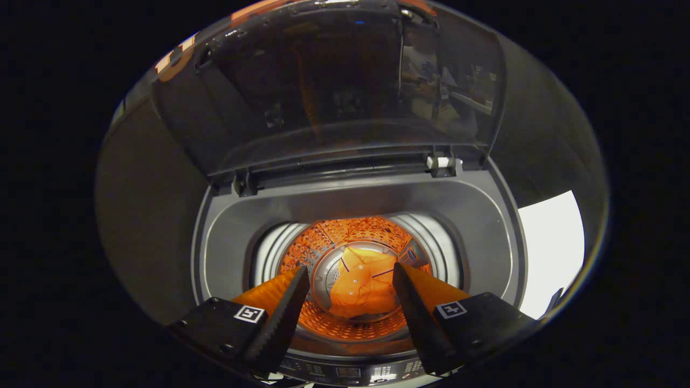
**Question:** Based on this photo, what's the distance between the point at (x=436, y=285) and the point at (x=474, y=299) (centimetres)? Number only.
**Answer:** 3.9

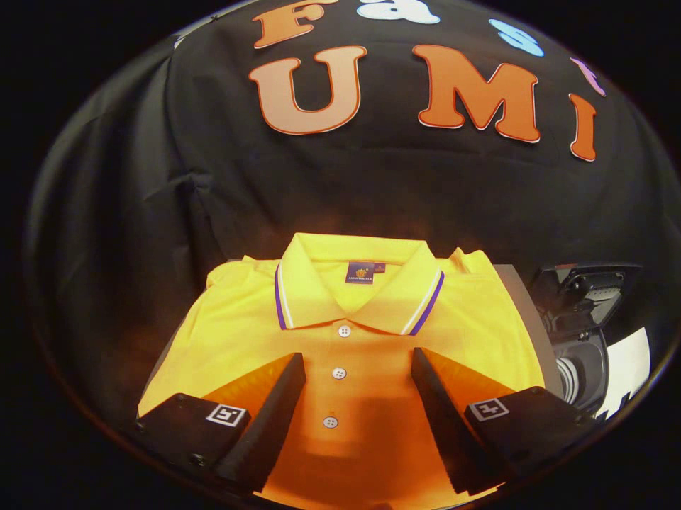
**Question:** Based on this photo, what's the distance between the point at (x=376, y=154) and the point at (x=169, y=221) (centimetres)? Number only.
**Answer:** 62.7

